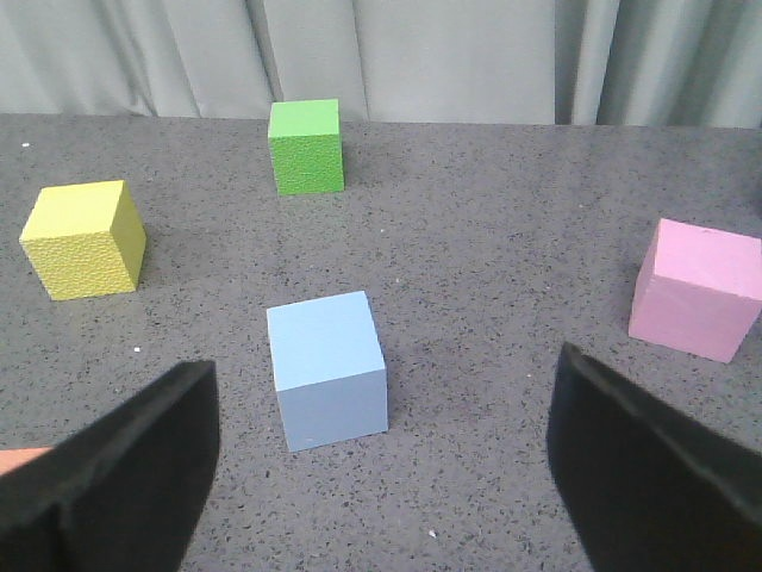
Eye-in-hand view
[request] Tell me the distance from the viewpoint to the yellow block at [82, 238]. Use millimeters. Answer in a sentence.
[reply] Along the camera's viewing axis, the yellow block at [82, 238] is 407 millimeters out.
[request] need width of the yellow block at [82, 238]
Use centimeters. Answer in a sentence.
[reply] Edge to edge, the yellow block at [82, 238] spans 9.1 centimeters.
